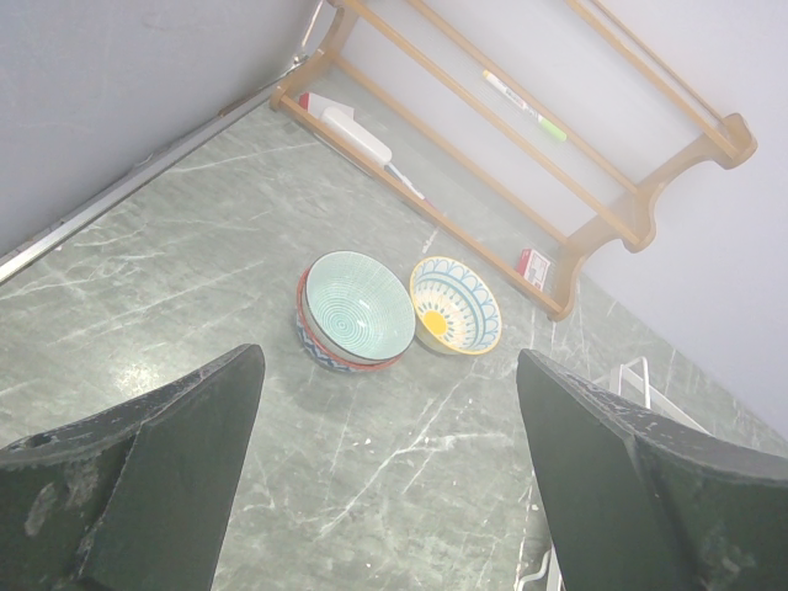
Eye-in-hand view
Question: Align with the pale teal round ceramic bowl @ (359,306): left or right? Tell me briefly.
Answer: Pretty sure it's left.

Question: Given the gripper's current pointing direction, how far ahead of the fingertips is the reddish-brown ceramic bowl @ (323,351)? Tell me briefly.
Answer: It's 151 mm.

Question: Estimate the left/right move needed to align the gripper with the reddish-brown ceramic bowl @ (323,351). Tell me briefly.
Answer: About 63 mm left.

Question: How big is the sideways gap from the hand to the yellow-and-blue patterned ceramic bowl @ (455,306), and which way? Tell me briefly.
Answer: 70 mm right to line up with the yellow-and-blue patterned ceramic bowl @ (455,306).

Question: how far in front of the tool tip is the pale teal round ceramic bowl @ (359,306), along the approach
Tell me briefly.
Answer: Roughly 210 mm ahead of the tips.

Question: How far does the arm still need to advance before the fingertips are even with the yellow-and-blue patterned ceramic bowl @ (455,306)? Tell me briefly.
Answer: 285 mm.

